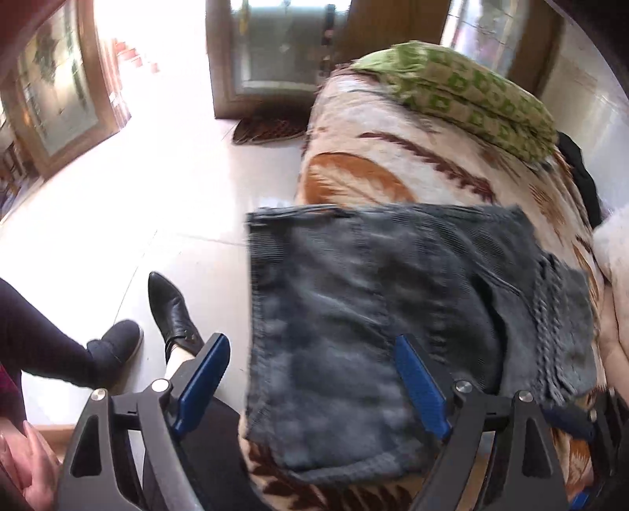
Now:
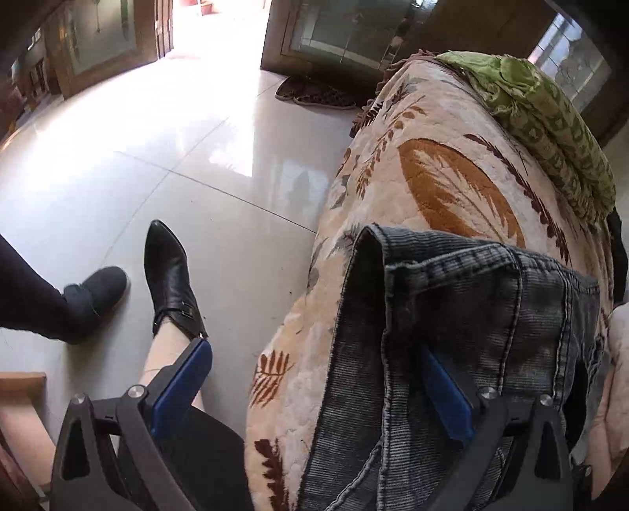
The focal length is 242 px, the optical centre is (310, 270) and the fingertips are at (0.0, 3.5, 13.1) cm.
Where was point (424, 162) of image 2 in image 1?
[315, 173]
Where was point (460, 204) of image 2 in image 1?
[342, 193]
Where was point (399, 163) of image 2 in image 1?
[302, 180]
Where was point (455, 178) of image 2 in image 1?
[339, 176]
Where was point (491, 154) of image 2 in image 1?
[384, 142]
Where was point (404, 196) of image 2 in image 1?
[300, 202]
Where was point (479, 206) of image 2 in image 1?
[360, 189]
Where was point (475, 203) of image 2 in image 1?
[357, 187]
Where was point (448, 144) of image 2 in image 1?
[337, 150]
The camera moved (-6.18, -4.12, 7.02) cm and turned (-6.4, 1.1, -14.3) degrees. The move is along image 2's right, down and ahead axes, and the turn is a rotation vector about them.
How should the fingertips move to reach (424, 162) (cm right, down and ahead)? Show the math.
Match in image 1: (315, 173)
Lens distortion: too large to triangulate
Depth by eye: about 16.9 cm
Right of the camera: about 9.3 cm
Down from the camera: about -8.8 cm
From the fingertips = (right, down, depth) - fingertips = (9.3, -8.8, 16.9) - (0.0, 3.5, 13.1) = (9.3, -12.3, 3.8) cm
Between the fingers? no
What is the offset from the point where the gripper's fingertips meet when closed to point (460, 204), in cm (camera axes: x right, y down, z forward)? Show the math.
Match in image 1: (342, 193)
Lens distortion: too large to triangulate
Depth by eye: about 14.4 cm
Right of the camera: about 10.7 cm
Down from the camera: about -4.7 cm
From the fingertips = (right, down, depth) - fingertips = (10.7, -4.7, 14.4) - (0.0, 3.5, 13.1) = (10.7, -8.2, 1.3) cm
Between the fingers? no
